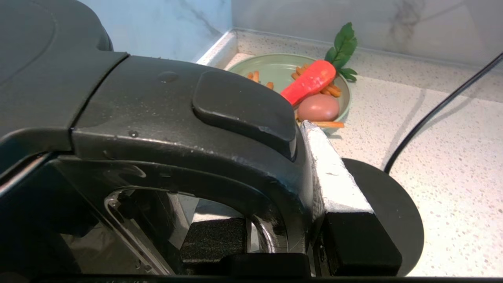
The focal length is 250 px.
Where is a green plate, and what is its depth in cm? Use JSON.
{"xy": [275, 66], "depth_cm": 44.4}
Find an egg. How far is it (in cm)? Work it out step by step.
Pixel: (318, 107)
Edge pixels: (298, 107), (339, 107)
Size in pixels = 339 - 298 = 41 px
True size ≈ 5.4 cm
Depth = focal length × true size / size in pixels = 250 × 5.4 / 41 = 32.9 cm
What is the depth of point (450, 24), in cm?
36.1
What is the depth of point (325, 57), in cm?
40.5
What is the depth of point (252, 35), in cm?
47.3
